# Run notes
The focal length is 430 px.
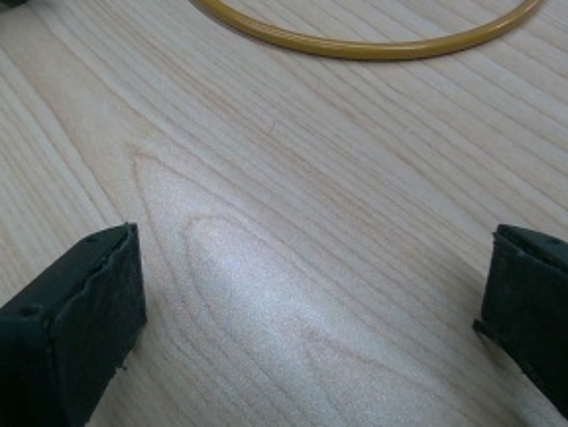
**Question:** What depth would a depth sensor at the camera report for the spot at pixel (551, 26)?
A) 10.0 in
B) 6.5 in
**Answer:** B

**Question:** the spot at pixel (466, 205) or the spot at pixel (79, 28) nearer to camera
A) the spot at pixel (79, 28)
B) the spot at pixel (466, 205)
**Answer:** B

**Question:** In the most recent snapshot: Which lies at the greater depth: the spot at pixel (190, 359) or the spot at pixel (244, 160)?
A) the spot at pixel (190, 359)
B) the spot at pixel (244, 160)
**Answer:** B

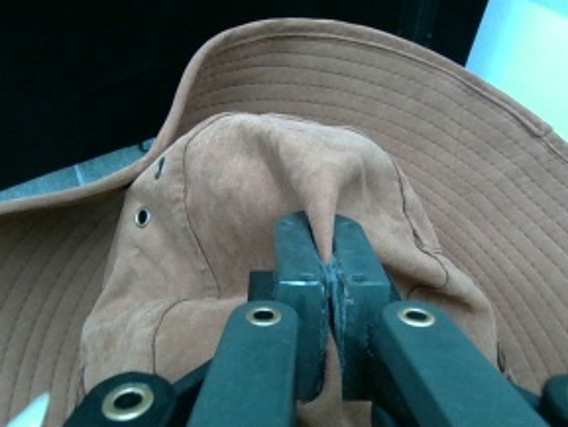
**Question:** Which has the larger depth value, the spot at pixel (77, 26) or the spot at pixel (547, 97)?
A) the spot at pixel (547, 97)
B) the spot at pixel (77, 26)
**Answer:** A

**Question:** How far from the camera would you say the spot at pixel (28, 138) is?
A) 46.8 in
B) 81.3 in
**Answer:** A

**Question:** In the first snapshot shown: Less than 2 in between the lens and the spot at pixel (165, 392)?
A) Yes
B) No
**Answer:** B

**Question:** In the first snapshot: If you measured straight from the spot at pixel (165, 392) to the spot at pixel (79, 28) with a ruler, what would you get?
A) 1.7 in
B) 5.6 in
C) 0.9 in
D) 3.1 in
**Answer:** B

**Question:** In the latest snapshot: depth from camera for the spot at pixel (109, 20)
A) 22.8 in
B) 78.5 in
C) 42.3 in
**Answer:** C

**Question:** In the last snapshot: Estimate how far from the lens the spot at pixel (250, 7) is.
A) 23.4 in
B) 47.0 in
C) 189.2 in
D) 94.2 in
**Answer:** B

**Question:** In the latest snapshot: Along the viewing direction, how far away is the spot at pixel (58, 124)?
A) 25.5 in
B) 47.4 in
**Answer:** B

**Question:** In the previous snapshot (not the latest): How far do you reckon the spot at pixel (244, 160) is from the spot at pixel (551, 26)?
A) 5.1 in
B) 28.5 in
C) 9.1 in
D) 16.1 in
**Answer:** A

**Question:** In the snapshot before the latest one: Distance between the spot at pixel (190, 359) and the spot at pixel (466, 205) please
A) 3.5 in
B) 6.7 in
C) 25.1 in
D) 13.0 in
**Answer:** A

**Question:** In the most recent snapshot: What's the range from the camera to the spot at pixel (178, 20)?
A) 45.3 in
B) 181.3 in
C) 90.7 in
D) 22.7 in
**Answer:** A

